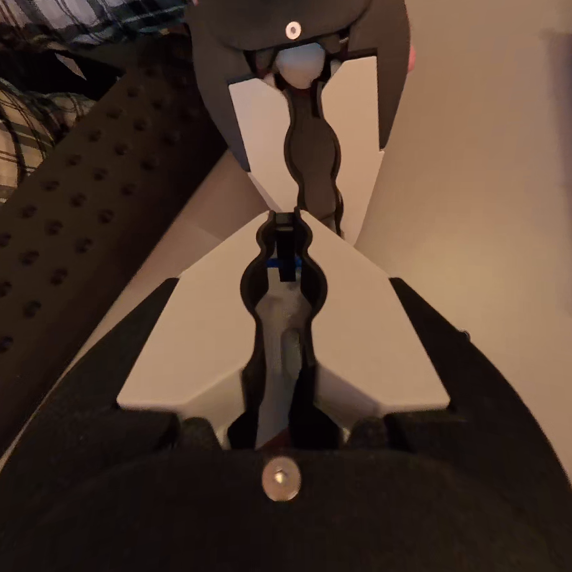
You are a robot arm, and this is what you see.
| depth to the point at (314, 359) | 3 inches |
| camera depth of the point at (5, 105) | 11 inches |
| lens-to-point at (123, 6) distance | 8 inches |
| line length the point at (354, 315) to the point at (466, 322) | 5 inches |
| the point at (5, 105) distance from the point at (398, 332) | 15 inches |
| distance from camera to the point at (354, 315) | 3 inches |
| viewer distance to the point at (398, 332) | 3 inches |
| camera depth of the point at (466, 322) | 8 inches |
